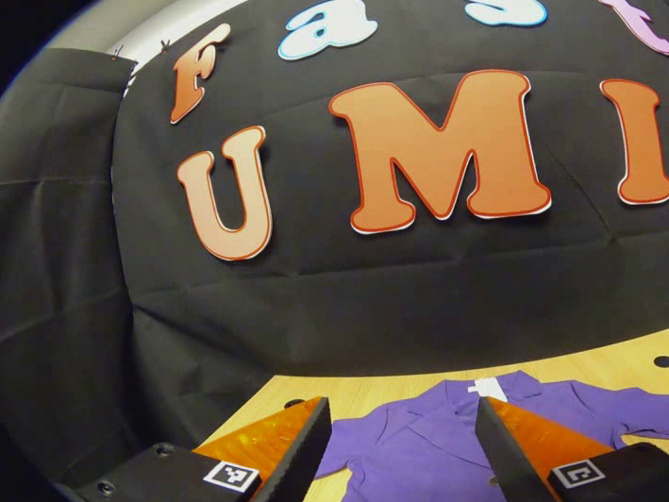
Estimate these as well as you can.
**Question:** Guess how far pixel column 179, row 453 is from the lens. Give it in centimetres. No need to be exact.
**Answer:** 7 cm.

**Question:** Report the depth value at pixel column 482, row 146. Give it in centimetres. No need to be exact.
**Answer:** 46 cm.

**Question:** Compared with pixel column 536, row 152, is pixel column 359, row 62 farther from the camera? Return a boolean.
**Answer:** True

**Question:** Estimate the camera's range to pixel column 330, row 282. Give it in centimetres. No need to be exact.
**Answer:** 66 cm.

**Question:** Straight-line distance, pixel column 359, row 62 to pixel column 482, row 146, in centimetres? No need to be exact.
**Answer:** 32 cm.

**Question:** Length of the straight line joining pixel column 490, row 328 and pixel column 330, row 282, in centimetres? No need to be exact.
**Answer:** 38 cm.

